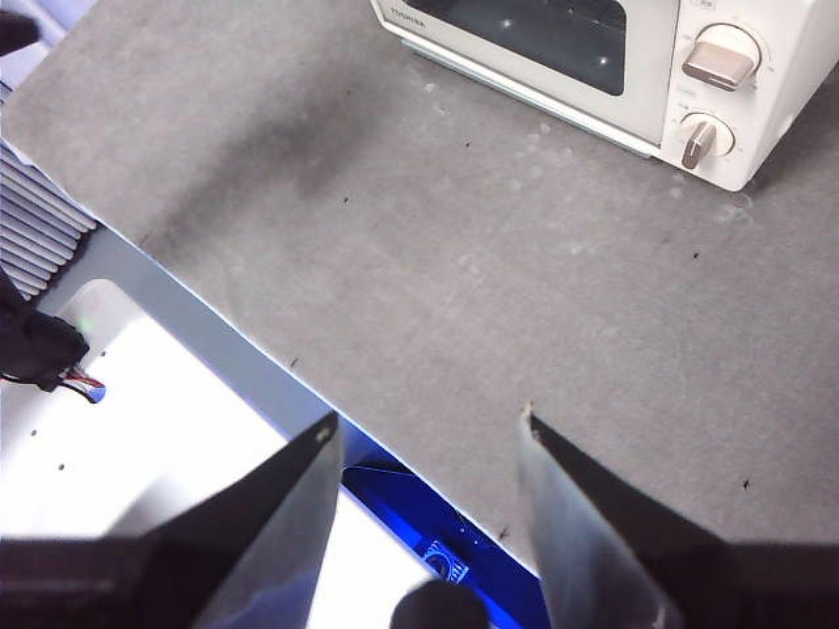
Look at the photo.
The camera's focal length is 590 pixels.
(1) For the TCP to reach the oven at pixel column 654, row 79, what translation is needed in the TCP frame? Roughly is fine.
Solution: Your fingertips get to the oven at pixel column 654, row 79 if you move the hand 15 centimeters to the right, 7 centimeters up and 30 centimeters forward.
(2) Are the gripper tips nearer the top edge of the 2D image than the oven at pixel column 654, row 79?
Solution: No.
